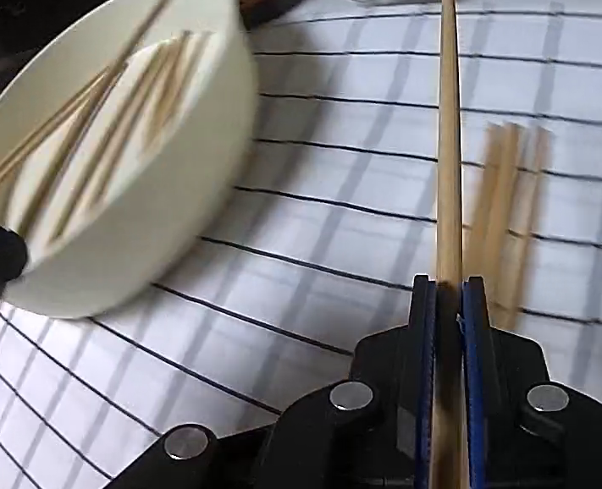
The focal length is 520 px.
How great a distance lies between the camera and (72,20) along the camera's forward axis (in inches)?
22.72

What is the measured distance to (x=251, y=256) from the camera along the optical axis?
11.65 inches

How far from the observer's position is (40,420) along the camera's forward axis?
0.985ft

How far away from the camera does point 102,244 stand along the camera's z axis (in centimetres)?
25.8

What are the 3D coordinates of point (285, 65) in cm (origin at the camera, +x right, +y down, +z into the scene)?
(-1.5, -13.1, 37.2)

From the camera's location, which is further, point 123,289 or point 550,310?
point 123,289

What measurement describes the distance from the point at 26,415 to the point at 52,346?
5.3 cm

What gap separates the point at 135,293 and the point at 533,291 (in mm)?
224

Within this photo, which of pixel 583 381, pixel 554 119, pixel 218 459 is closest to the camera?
pixel 218 459

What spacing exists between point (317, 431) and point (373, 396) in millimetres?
11

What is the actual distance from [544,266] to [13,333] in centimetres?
36.4

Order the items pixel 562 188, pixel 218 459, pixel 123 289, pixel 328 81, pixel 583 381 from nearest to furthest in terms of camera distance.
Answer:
pixel 218 459 < pixel 583 381 < pixel 562 188 < pixel 123 289 < pixel 328 81

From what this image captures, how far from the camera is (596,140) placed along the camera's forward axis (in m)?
0.24

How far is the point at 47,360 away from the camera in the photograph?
32.6 centimetres

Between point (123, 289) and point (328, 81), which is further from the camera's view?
point (328, 81)

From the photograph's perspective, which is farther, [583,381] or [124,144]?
[124,144]

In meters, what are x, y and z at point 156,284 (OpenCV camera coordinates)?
(-0.091, 0.026, 0.317)

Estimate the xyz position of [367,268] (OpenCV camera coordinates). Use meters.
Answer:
(0.033, 0.012, 0.261)

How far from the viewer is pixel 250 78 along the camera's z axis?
0.32 meters

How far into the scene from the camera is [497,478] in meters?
0.06

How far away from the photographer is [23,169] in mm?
432

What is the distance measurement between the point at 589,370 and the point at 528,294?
45 mm

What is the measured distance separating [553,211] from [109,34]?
0.41 meters
